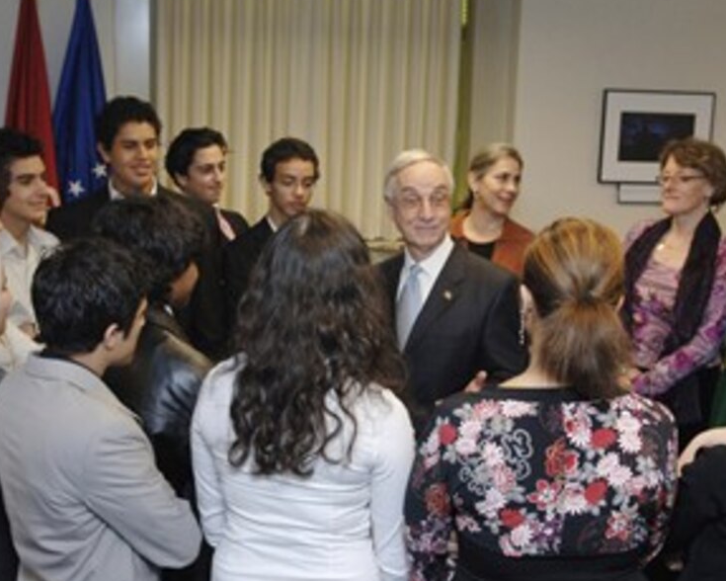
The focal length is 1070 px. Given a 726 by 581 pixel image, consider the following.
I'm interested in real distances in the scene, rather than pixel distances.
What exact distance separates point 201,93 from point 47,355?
4.00m

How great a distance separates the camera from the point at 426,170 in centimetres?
297

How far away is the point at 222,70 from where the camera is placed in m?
5.70

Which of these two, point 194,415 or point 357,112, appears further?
point 357,112

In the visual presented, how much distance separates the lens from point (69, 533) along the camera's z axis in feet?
6.04

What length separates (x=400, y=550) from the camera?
1.88m

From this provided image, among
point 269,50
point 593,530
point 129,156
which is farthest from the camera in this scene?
point 269,50

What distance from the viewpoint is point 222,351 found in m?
3.61

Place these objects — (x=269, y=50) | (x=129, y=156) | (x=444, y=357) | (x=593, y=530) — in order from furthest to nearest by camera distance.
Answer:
(x=269, y=50) > (x=129, y=156) > (x=444, y=357) > (x=593, y=530)

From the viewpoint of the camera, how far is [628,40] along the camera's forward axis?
18.8ft

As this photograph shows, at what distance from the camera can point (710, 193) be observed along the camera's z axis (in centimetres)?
350

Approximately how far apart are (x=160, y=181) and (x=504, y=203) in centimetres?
249

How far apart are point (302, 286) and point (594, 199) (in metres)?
4.36

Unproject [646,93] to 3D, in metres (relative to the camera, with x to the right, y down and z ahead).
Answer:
(1.53, -1.07, 5.75)

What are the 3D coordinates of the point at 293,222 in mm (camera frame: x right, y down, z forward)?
(-117, -115, 1813)

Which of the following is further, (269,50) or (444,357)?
(269,50)

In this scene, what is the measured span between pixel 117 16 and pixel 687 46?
3.02 metres

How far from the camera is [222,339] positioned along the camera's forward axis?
3.66 meters

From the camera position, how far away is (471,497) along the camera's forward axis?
67.6 inches

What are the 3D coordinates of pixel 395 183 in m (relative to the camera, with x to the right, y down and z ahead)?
(0.09, -0.30, 3.01)

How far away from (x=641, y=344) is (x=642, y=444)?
185 centimetres

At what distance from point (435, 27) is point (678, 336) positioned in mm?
2935

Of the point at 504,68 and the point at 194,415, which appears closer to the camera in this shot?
the point at 194,415
